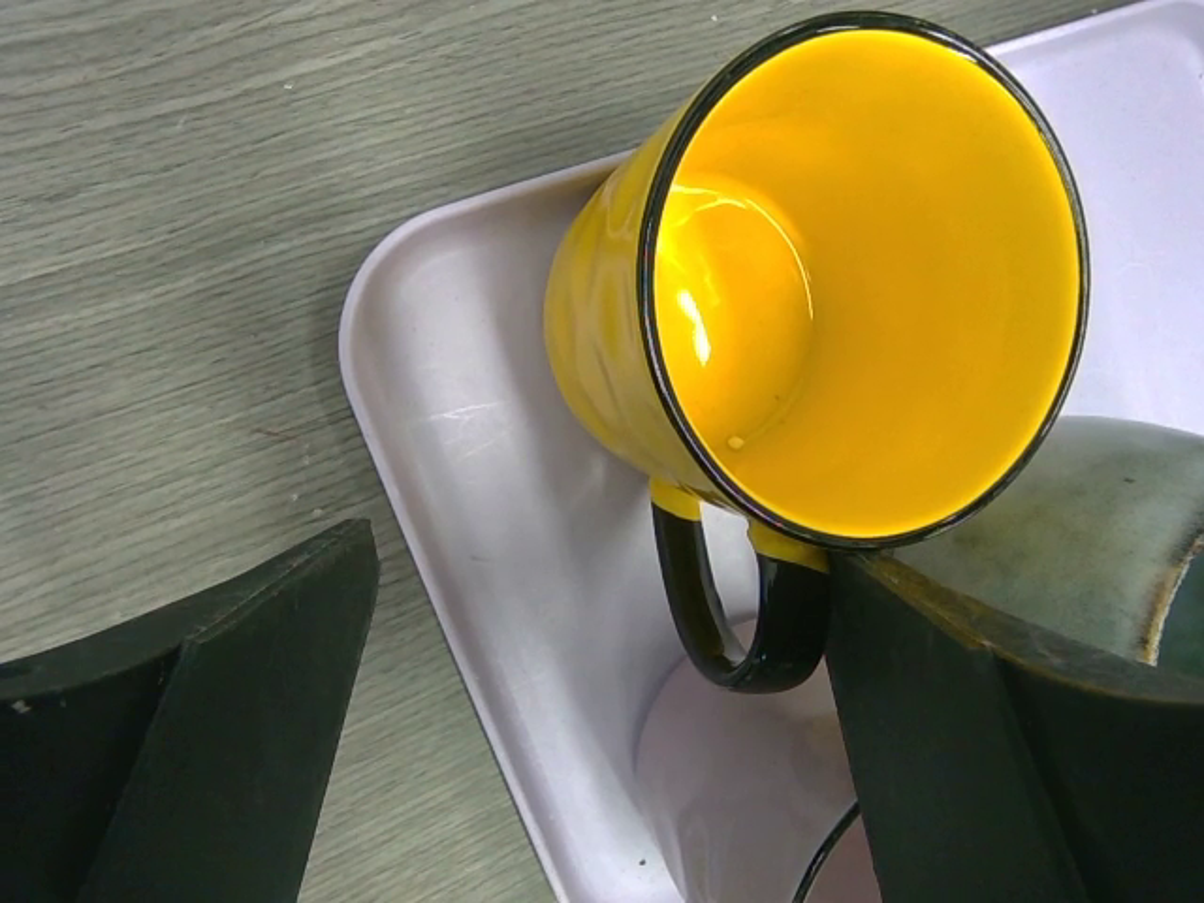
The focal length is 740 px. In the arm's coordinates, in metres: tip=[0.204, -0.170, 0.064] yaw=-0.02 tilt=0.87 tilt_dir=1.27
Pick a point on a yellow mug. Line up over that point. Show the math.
Yellow mug: pixel (817, 301)
Going straight down, the gripper lands at: (535, 507)
Offset right in the image ≈ 0.068 m
Offset up in the image ≈ 0.053 m
Image right, in the arm's axes = (cos(yaw), sin(yaw)) = (cos(-0.02), sin(-0.02)) = (1.000, -0.020)
Image up, in the arm's axes = (-sin(yaw), cos(yaw)) = (0.020, 1.000)
Move = offset right × image right + offset up × image up = 0.068 × (1.000, -0.020) + 0.053 × (0.020, 1.000) = (0.069, 0.052) m
New position = tip + move = (0.204, -0.170) + (0.069, 0.052) = (0.273, -0.118) m
Distance to move = √(0.069² + 0.052²) = 0.086 m
Lined up before moving (within 0.02 m)? 0.086 ≥ 0.02, so no
